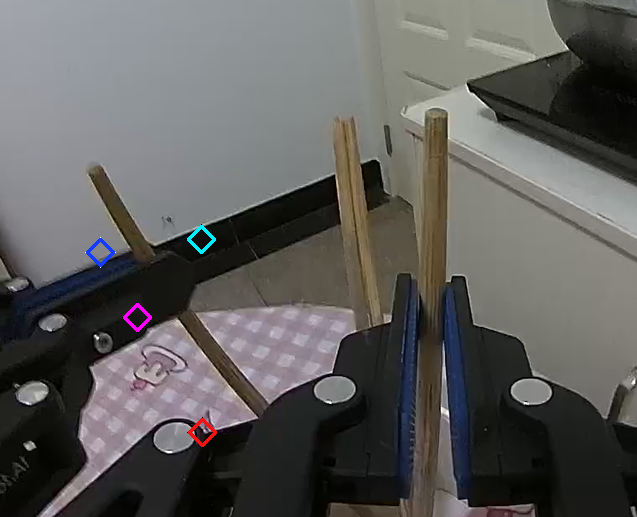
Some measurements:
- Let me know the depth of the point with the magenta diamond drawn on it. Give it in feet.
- 0.4 ft
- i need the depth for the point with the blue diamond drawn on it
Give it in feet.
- 5.4 ft
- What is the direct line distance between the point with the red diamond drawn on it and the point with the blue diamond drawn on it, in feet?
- 5.7 ft
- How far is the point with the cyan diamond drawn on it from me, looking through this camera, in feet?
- 5.7 ft
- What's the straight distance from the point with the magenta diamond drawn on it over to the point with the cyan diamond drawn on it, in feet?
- 5.5 ft
